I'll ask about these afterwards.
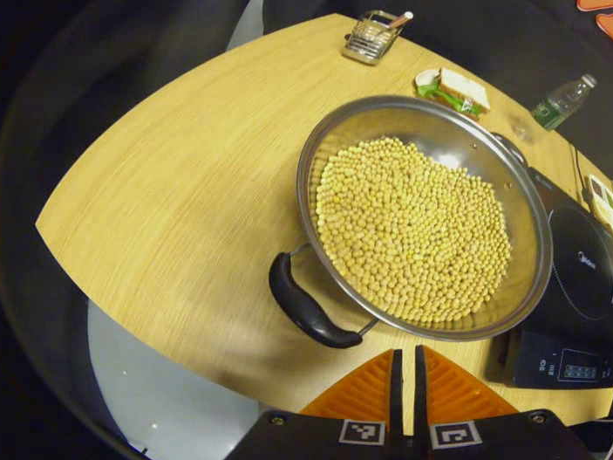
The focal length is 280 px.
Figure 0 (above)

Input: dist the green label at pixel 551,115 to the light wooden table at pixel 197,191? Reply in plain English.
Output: It comes to 49.7 centimeters.
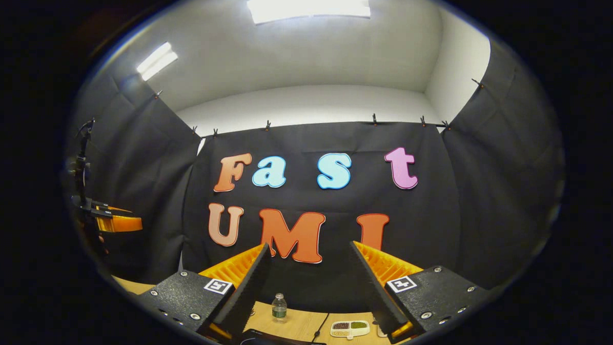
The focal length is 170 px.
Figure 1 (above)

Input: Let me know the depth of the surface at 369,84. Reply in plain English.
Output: About 216.4 centimeters from the camera.
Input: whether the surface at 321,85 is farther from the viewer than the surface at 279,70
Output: yes
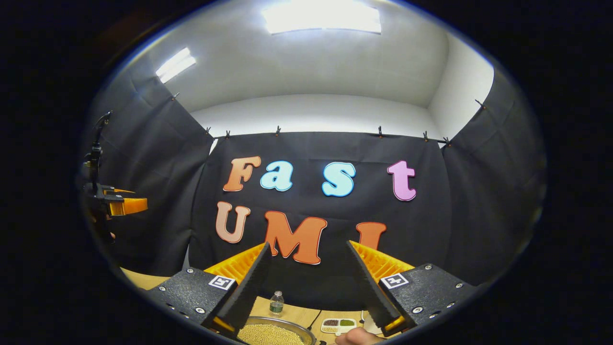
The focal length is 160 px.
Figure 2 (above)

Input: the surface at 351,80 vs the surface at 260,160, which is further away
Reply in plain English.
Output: The surface at 351,80 sits farther back.
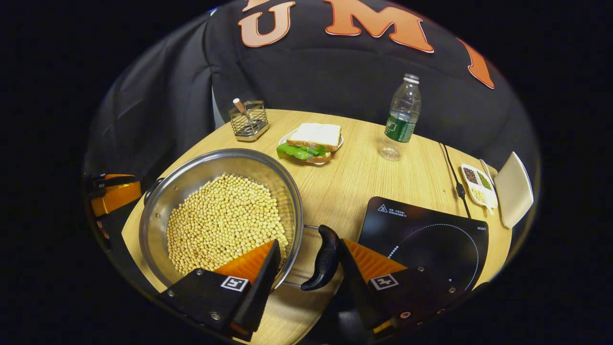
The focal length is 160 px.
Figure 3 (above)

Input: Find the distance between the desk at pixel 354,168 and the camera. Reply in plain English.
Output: Somewhere near 30.5 centimeters.
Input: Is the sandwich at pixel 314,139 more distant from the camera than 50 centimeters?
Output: no
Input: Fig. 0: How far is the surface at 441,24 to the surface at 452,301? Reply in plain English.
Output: Approximately 68.4 centimeters.
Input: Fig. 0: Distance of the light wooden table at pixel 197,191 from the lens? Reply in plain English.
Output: Maybe 25.1 centimeters.
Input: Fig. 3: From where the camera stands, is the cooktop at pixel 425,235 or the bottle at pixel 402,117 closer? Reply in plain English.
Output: The cooktop, I think.
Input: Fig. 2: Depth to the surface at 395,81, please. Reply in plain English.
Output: Its depth is about 157.5 centimeters.
